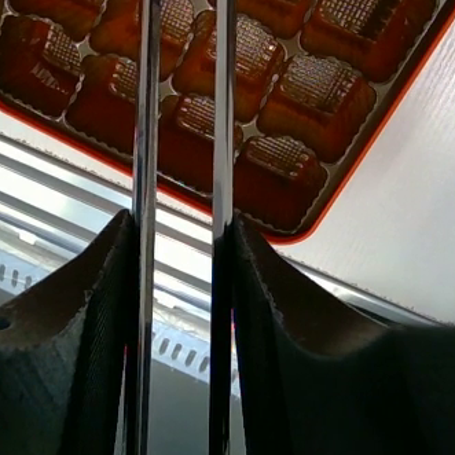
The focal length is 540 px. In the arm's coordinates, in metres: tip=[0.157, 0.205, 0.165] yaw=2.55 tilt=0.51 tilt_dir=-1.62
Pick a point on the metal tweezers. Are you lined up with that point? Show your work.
Metal tweezers: at (136, 408)
Where the gripper would land: (258, 86)
Offset right in the picture ≈ 0.004 m
Offset up in the picture ≈ -0.019 m
Picture right, in the arm's axes = (cos(yaw), sin(yaw)) = (cos(2.55), sin(2.55)) = (-0.830, 0.558)
Picture up, in the arm's axes = (-sin(yaw), cos(yaw)) = (-0.558, -0.830)
Move = offset right × picture right + offset up × picture up = 0.004 × (-0.830, 0.558) + (-0.019) × (-0.558, -0.830) = (0.007, 0.018) m
New position = tip + move = (0.157, 0.205) + (0.007, 0.018) = (0.164, 0.223) m
Length of the move = √(0.007² + 0.018²) = 0.019 m
Lined up (within 0.02 m)? 0.019 < 0.02, so yes
